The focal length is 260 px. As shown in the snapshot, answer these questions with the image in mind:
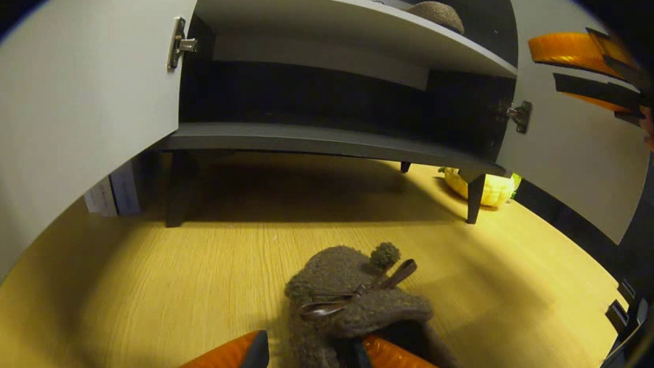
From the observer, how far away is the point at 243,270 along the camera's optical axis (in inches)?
8.81

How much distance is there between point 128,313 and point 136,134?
169 mm

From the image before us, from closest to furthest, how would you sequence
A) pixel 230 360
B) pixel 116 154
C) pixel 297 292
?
pixel 230 360 → pixel 116 154 → pixel 297 292

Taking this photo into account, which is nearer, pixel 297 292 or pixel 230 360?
pixel 230 360

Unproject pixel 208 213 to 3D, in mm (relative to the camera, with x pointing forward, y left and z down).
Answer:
(309, 158, 41)

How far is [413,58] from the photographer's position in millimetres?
447

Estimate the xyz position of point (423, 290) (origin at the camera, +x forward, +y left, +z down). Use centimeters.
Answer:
(23.4, -10.6, 12.5)

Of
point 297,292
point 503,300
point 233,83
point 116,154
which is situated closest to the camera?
point 116,154

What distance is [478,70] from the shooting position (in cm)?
35.9

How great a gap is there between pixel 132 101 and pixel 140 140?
3.4cm

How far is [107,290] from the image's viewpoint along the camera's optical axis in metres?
0.150

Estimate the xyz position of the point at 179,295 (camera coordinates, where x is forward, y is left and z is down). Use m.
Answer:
(0.176, 0.132, 0.109)

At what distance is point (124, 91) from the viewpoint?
104 millimetres

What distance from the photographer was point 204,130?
23.6 centimetres

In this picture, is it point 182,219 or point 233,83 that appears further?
point 233,83

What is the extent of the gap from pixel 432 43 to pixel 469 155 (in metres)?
0.206

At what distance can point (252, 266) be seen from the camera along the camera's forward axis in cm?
23.2

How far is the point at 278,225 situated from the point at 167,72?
0.776ft

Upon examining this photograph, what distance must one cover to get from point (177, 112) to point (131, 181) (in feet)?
0.471

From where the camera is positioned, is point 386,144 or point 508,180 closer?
point 386,144

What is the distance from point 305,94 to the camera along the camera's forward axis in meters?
0.484

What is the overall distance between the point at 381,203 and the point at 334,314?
1.008 ft

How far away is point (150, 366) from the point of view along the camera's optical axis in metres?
0.100
